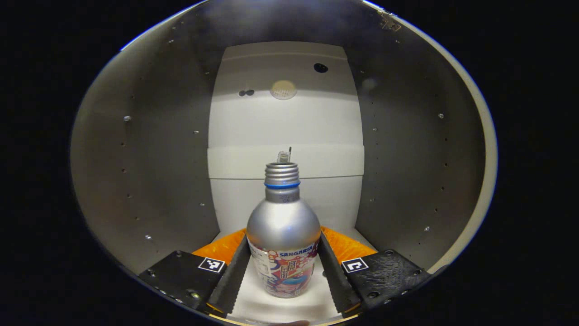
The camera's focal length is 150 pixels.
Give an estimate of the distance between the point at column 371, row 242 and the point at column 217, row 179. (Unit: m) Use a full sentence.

Going straight from the point at column 371, row 242 to the point at column 217, row 179 covers 0.357 meters.

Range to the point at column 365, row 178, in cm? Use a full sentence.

The camera is separated from the point at column 365, row 178 by 27.3 centimeters.

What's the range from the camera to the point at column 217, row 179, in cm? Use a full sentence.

The z-distance from the camera to the point at column 217, row 179 is 28.2 centimeters.

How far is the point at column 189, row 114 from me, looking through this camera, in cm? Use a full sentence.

Along the camera's viewing axis, the point at column 189, row 114 is 20.4 centimeters out.

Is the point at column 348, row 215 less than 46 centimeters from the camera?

Yes

